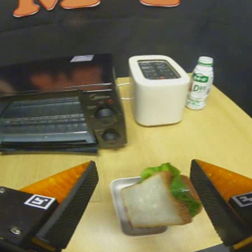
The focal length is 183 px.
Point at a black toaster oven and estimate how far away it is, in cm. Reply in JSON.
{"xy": [43, 108], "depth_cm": 45.7}
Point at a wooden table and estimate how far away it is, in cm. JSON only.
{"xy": [228, 140], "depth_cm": 41.8}
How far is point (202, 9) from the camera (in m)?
0.642
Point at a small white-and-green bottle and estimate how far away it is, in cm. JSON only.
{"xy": [201, 83], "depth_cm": 46.3}
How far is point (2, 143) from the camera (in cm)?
34.1
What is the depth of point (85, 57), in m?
0.413
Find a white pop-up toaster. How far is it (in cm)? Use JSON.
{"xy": [159, 90], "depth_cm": 38.7}
